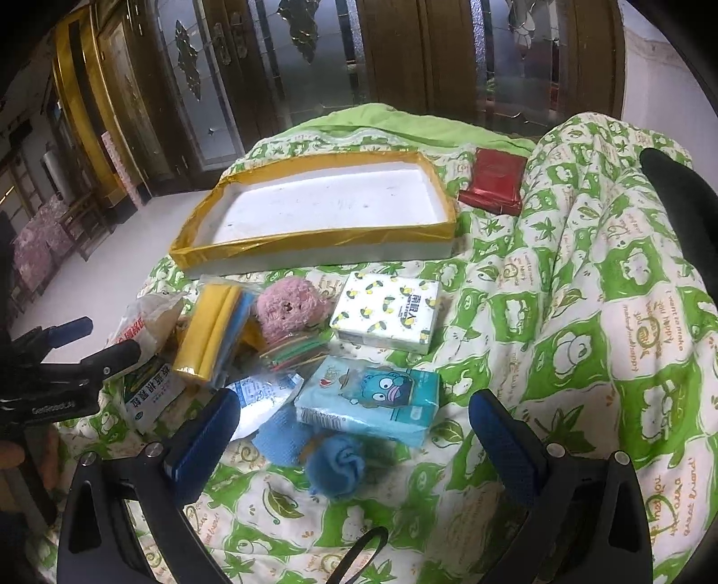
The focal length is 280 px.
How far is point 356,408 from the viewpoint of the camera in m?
0.135

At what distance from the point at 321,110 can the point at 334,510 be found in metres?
1.348

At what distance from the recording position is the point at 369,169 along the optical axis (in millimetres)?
351

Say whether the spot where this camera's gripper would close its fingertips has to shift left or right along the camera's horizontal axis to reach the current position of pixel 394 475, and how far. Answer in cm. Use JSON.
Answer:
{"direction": "right", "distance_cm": 2.3}

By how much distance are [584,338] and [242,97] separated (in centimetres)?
160.7

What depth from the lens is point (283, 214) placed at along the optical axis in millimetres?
307

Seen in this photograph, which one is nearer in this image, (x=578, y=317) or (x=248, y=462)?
(x=578, y=317)

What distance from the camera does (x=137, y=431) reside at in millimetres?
157

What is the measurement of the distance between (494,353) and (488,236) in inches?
6.19

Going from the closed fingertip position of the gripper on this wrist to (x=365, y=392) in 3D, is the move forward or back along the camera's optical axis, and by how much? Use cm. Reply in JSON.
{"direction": "forward", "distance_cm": 2.3}

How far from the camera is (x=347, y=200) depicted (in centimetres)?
31.4

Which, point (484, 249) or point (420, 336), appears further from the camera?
point (484, 249)

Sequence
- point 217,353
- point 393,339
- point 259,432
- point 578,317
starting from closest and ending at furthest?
point 578,317, point 259,432, point 217,353, point 393,339

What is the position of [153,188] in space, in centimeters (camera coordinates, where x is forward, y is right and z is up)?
(174.0, -175.2, 105.5)

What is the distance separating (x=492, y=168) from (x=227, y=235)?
0.362m

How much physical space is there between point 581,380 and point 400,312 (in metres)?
0.128

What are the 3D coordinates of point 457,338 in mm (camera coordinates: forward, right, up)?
(194, 77, -21)

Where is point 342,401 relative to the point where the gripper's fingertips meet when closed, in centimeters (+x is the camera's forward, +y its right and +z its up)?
(1.0, -0.8, -1.1)

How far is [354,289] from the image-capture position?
21.0 centimetres

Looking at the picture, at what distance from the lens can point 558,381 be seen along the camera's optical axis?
0.332ft

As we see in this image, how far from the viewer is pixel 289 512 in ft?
0.406

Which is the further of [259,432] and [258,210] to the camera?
[258,210]

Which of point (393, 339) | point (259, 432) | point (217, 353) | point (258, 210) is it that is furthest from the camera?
point (258, 210)

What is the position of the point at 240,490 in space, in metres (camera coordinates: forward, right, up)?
(0.130, -0.069, -0.109)

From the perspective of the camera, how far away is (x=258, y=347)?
206 millimetres

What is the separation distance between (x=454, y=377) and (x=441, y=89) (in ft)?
3.518

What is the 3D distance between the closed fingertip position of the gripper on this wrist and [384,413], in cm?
2.1
